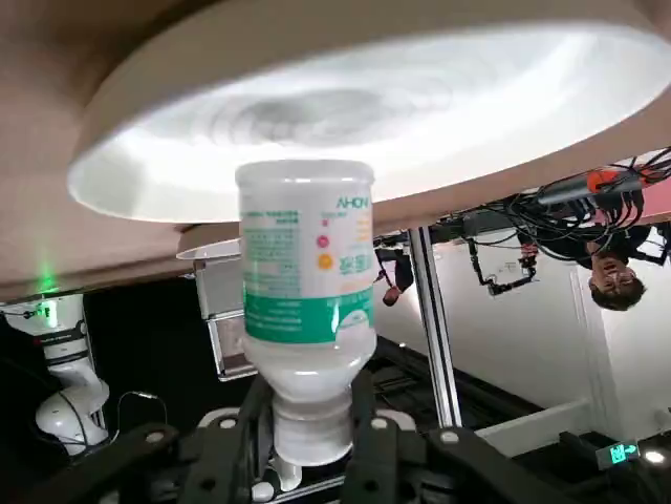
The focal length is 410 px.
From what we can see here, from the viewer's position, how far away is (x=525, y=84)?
0.139m

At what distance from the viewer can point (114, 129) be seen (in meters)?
0.076

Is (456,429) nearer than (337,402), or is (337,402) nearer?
(456,429)

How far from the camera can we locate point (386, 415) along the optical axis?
0.377 feet

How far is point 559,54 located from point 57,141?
153mm

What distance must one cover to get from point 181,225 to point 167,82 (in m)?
0.277

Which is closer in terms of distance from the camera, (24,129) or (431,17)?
(431,17)

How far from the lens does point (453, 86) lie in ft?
0.440

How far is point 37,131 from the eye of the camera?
0.114m

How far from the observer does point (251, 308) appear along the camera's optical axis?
12.9cm

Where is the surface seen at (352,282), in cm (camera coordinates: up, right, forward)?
(-0.8, 0.5, 12.6)

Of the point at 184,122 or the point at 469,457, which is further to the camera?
the point at 184,122

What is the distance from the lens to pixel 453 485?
9.6 cm

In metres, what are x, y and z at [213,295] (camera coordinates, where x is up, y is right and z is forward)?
(-0.071, -0.233, 0.764)

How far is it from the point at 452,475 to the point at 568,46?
11.9 cm

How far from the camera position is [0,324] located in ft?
3.822

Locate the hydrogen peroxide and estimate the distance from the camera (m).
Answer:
(305,276), 0.121 m

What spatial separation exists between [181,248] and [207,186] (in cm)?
18.7
